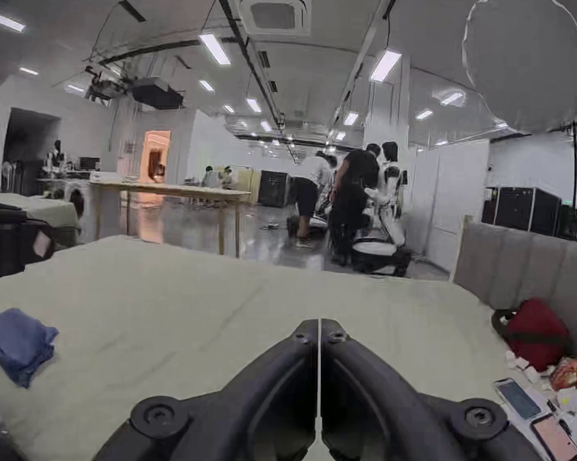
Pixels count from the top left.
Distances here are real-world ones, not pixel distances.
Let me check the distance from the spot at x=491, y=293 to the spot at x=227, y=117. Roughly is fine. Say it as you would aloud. eight hundred ninety-six centimetres
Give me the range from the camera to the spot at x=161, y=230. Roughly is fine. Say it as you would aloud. three hundred sixty-four centimetres
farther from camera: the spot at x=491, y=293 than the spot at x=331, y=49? no
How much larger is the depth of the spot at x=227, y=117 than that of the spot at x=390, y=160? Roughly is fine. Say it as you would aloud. five hundred forty centimetres
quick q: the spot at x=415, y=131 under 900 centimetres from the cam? yes
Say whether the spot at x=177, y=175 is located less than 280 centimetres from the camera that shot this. no
